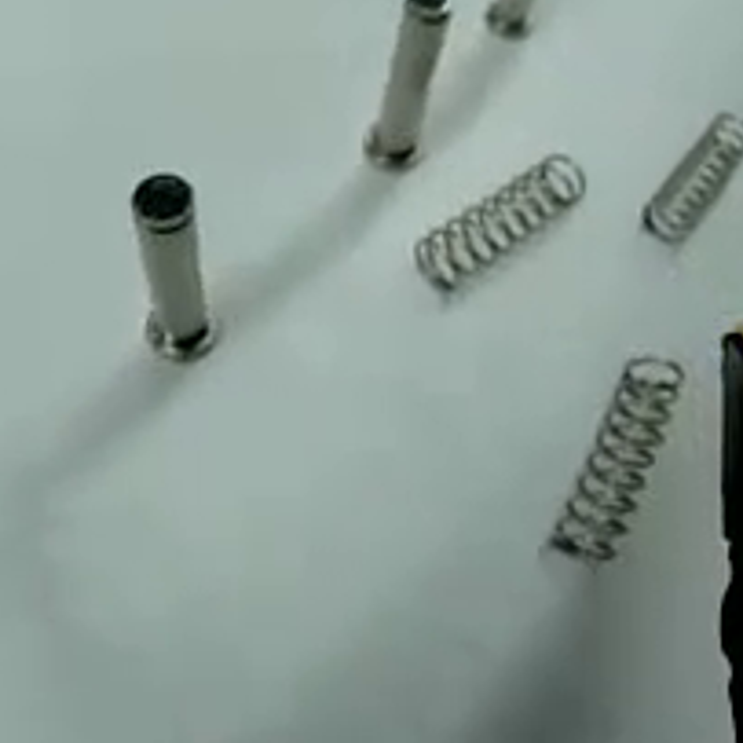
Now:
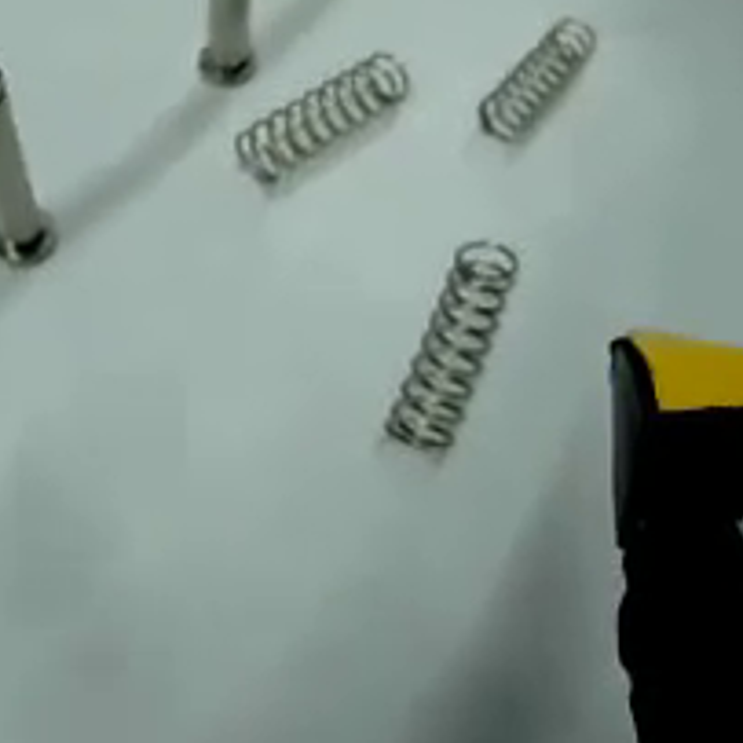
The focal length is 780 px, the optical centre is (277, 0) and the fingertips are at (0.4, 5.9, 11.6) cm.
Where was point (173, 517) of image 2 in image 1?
[338, 615]
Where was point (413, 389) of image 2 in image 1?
[579, 504]
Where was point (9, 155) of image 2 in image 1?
[188, 268]
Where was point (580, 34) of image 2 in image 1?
[738, 130]
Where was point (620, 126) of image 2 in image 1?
out of view
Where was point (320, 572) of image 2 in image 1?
[481, 677]
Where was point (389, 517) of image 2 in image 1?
[551, 621]
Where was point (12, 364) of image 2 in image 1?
[172, 460]
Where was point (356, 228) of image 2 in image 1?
[528, 337]
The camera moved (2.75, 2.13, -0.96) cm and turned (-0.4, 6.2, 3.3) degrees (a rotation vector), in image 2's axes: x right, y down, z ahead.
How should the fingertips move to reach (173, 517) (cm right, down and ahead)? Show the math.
In image 1: (338, 615)
Lens distortion: too large to triangulate
Estimated depth: about 13.3 cm
Right of the camera: about -2.1 cm
Down from the camera: about 10.6 cm
From the fingertips = (right, down, depth) - fingertips = (-2.1, 10.6, 13.3) - (0.4, 5.9, 11.6) = (-2.5, 4.7, 1.7) cm
Between the fingers? no
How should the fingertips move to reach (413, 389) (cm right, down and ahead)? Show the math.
In image 1: (579, 504)
Lens distortion: too large to triangulate
Estimated depth: about 16.0 cm
Right of the camera: about 3.1 cm
Down from the camera: about 8.9 cm
From the fingertips = (right, down, depth) - fingertips = (3.1, 8.9, 16.0) - (0.4, 5.9, 11.6) = (2.7, 3.0, 4.4) cm
Between the fingers? no
